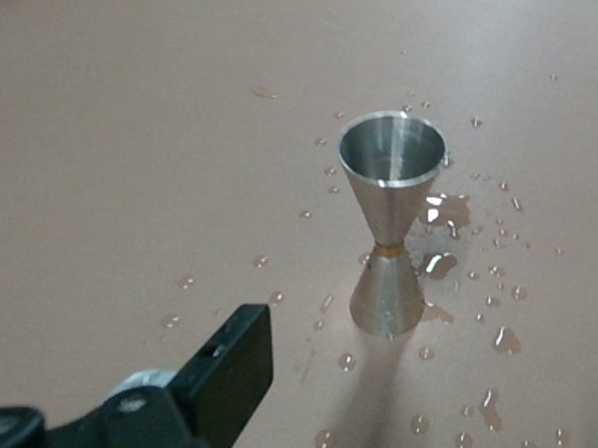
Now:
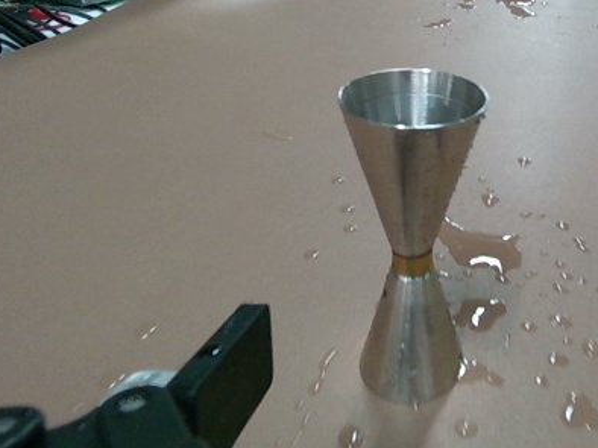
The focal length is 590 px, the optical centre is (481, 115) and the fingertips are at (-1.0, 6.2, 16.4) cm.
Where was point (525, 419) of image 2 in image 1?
[468, 346]
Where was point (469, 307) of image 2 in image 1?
[429, 258]
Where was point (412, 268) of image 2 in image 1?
[390, 252]
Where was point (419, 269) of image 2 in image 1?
[395, 253]
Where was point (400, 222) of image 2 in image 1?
[383, 229]
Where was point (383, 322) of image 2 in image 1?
[367, 285]
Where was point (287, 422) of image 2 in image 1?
[302, 351]
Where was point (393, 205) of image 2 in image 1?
[378, 221]
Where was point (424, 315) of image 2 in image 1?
[397, 281]
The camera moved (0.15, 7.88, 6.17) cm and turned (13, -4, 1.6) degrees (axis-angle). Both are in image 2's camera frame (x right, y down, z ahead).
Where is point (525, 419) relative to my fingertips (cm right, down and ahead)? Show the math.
Same point in image 1: (468, 346)
Lens distortion: small
Without the rotation = (468, 346) rotated by (-13, 4, -1.6) degrees = (520, 519)
Disparity in y = 519 - 419 = 100 px
Pixels from centre = 519 - 115 = 404 px
Depth = (focal length · move down - pixels from centre · move ahead) / disparity = (590 · 7.88 - 404 · 6.17) / 100 = (4649.2 - 2492.68) / 100 = 2156.52 / 100 = 21.6 cm
Right of the camera = (x - centre x) · depth / focal length = (525 - 481) · 21.6 / 590 = 1.6 cm
Down from the camera = (y - centre y) · depth / focal length = (419 - 115) · 21.6 / 590 = 11.1 cm
From the fingertips = (right, down, depth) - fingertips = (1.6, 11.1, 21.6) - (-1.0, 6.2, 16.4) = (2.6, 4.9, 5.2) cm
Would the fingertips close on that exact spot? no
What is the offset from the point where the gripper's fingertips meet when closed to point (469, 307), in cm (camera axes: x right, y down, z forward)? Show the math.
Same point in image 1: (429, 258)
Lens distortion: small
Without the rotation = (429, 258) rotated by (-13, 4, -1.6) degrees = (474, 411)
Disparity in y = 411 - 307 = 104 px
Pixels from centre = 411 - 115 = 296 px
Depth = (focal length · move down - pixels from centre · move ahead) / disparity = (590 · 7.88 - 296 · 6.17) / 104 = (4649.2 - 1826.32) / 104 = 2822.88 / 104 = 27.1 cm
Right of the camera = (x - centre x) · depth / focal length = (469 - 481) · 27.1 / 590 = -0.6 cm
Down from the camera = (y - centre y) · depth / focal length = (307 - 115) · 27.1 / 590 = 8.8 cm
From the fingertips = (right, down, depth) - fingertips = (-0.6, 8.8, 27.1) - (-1.0, 6.2, 16.4) = (0.4, 2.6, 10.7) cm
Would the fingertips close on that exact spot? no
